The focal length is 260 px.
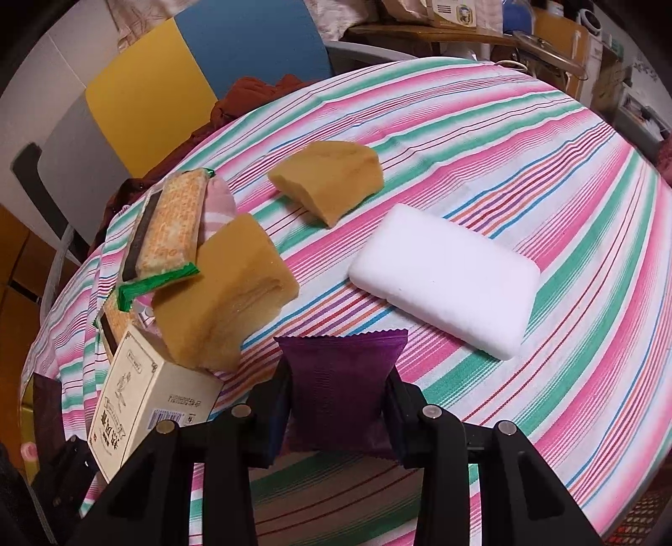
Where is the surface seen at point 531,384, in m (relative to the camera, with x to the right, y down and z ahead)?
(0.102, 0.046, 0.099)

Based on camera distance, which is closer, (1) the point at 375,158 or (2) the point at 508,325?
(2) the point at 508,325

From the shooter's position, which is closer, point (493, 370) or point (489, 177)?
point (493, 370)

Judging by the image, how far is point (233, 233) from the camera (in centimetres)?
12.1

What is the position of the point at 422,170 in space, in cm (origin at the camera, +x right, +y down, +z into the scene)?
(7.0, -9.8, 17.9)

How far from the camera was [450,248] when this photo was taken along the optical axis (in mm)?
125

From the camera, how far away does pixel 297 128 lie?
0.796 ft

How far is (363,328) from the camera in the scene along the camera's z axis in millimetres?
137

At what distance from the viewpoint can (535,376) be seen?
0.10m

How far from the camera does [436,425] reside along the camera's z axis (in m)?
0.07

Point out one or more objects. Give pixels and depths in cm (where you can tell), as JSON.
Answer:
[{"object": "striped bench", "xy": [546, 168]}, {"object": "purple packet", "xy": [342, 378], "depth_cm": 10.0}]

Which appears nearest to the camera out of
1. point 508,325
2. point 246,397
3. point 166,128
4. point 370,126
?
point 508,325

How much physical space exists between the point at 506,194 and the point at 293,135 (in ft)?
0.71

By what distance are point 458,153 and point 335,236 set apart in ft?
0.44

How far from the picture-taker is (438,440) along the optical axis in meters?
0.06

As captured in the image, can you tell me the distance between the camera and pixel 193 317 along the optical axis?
0.11m

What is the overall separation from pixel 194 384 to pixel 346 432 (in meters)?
0.08

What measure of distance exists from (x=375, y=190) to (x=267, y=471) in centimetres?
19.3
